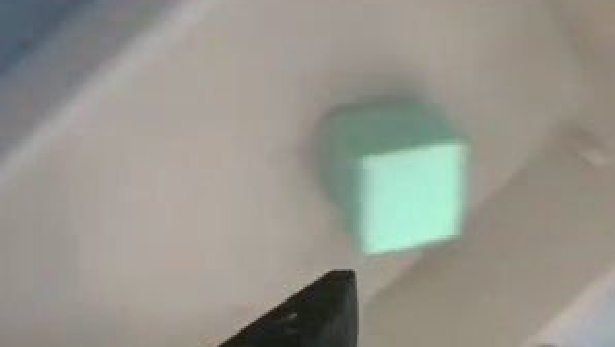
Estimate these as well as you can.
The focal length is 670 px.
distance from camera to the mint cube at x=391, y=178? -> approximately 7.1 inches
which is deeper pixel x=393, y=114 or pixel x=36, y=62 -> pixel x=393, y=114
From where this photo was taken, how far away is pixel x=73, y=288? -> approximately 7.7 inches
How far does the camera sit from pixel x=500, y=89? -> approximately 8.2 inches
In the actual world, pixel x=71, y=162 is how far from the mint cube at x=391, y=178? -> approximately 3.2 inches
If I drew a straight line from pixel x=372, y=50 to pixel x=500, y=89, how long would it be? -> approximately 1.9 inches
